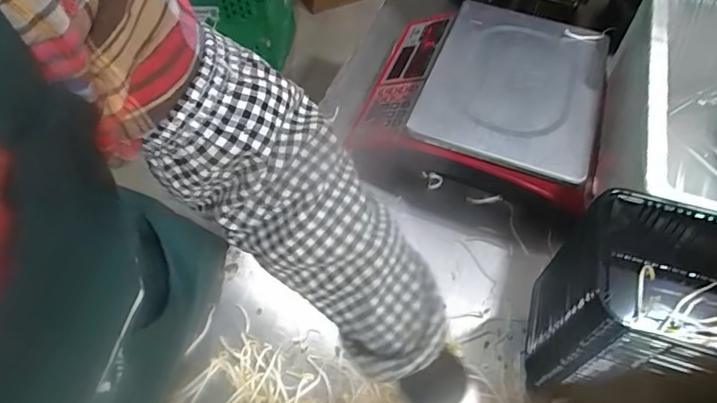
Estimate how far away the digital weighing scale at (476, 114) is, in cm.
70.2
